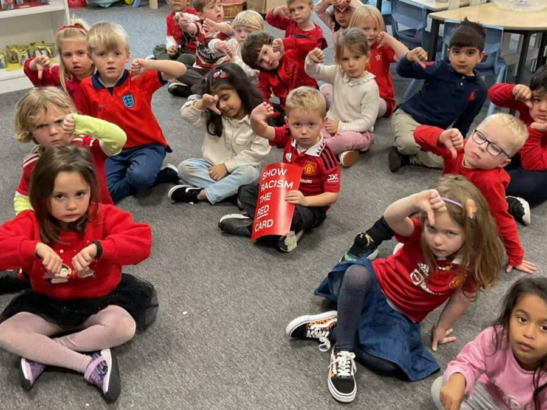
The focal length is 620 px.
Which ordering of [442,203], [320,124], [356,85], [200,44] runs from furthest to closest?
1. [200,44]
2. [356,85]
3. [320,124]
4. [442,203]

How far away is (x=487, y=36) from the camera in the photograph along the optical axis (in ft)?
11.4

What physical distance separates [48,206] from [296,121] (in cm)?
106

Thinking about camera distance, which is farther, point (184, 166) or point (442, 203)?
point (184, 166)

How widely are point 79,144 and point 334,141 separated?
1347mm

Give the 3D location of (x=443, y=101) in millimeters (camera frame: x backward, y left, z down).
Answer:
(-3157, -869, -530)

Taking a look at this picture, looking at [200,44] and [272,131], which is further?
[200,44]

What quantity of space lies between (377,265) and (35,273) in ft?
3.51

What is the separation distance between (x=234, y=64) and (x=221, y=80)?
0.11 m

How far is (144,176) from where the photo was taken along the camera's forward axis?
284 cm

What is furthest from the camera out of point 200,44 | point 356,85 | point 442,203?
point 200,44

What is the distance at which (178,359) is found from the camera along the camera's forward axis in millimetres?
2018

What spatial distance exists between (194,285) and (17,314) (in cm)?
64

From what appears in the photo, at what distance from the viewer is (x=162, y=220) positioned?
2751 millimetres

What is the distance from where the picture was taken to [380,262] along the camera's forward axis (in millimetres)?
2033

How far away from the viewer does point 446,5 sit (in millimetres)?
3982

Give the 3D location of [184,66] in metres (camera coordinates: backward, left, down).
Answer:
(-2.84, 0.41, -0.63)

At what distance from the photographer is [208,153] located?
2.95m

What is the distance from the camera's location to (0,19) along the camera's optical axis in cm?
419

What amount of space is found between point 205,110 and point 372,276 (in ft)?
4.15

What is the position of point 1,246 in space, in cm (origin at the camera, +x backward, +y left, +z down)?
(-177, 77, 12)

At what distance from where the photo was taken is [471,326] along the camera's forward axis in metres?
2.16

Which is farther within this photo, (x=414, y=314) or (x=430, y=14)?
(x=430, y=14)
